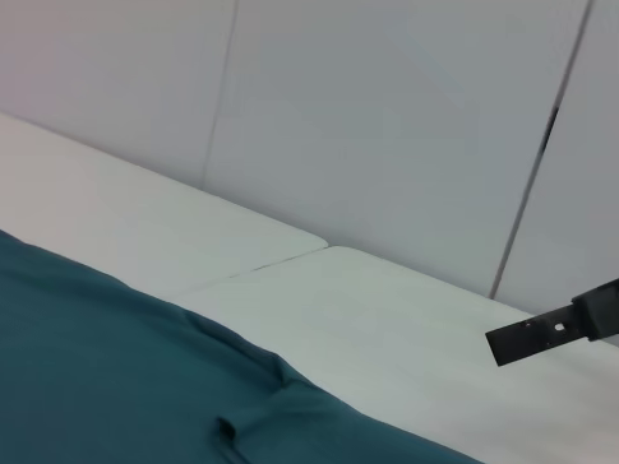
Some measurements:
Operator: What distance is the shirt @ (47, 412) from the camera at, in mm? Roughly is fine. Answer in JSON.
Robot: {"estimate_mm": 409}
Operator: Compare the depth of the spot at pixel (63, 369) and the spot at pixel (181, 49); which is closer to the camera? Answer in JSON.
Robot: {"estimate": "spot at pixel (63, 369)"}
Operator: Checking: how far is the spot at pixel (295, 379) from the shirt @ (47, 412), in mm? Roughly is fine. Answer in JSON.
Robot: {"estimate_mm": 153}
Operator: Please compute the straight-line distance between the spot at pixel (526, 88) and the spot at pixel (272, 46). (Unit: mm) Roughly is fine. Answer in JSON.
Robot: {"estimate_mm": 289}
